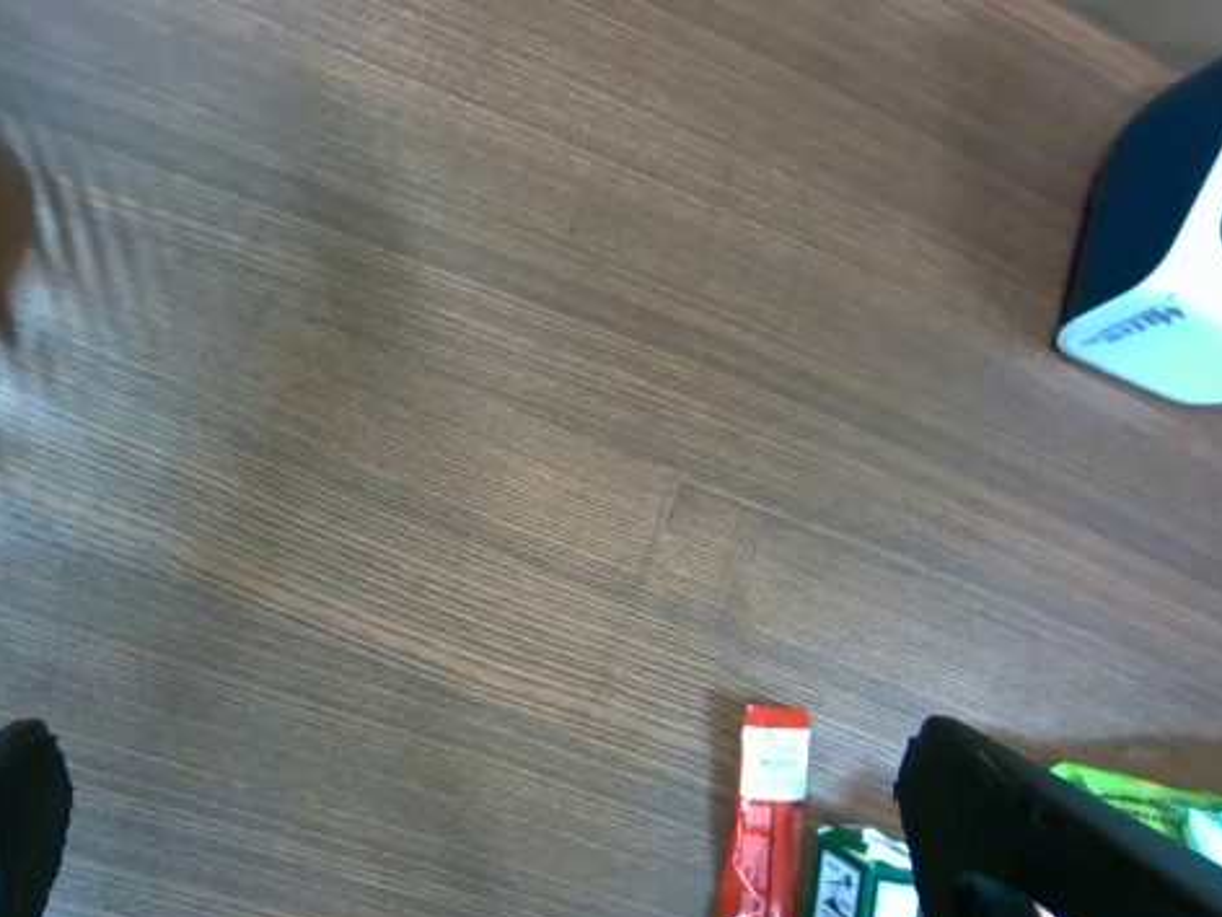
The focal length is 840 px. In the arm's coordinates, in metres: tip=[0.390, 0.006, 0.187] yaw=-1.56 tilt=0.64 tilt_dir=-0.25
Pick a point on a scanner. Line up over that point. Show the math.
Scanner: at (1212, 234)
Where the gripper would land: (375, 653)
Error right in the picture ≈ 0.294 m
Error up in the picture ≈ 0.151 m
Picture right, in the arm's axes = (cos(yaw), sin(yaw)) = (cos(-1.56), sin(-1.56)) = (0.011, -1.000)
Picture up, in the arm's axes = (-sin(yaw), cos(yaw)) = (1.000, 0.011)
Move = error right × picture right + error up × picture up = 0.294 × (0.011, -1.000) + 0.151 × (1.000, 0.011) = (0.154, -0.292) m
Target = tip + move = (0.390, 0.006) + (0.154, -0.292) = (0.544, -0.286) m
Length of the move = √(0.154² + (-0.292)²) = 0.330 m
Lined up before the move (within 0.02 m)? 0.330 ≥ 0.02, so no
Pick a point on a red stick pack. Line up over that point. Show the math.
Red stick pack: at (772, 817)
Where the gripper would land: (375, 653)
Error right in the picture ≈ 0.146 m
Error up in the picture ≈ -0.060 m
Picture right, in the arm's axes = (cos(yaw), sin(yaw)) = (cos(-1.56), sin(-1.56)) = (0.011, -1.000)
Picture up, in the arm's axes = (-sin(yaw), cos(yaw)) = (1.000, 0.011)
Move = error right × picture right + error up × picture up = 0.146 × (0.011, -1.000) + (-0.060) × (1.000, 0.011) = (-0.058, -0.147) m
Target = tip + move = (0.390, 0.006) + (-0.058, -0.147) = (0.332, -0.141) m
Length of the move = √((-0.058)² + (-0.147)²) = 0.158 m
Lined up before the move (within 0.02 m)? 0.158 ≥ 0.02, so no
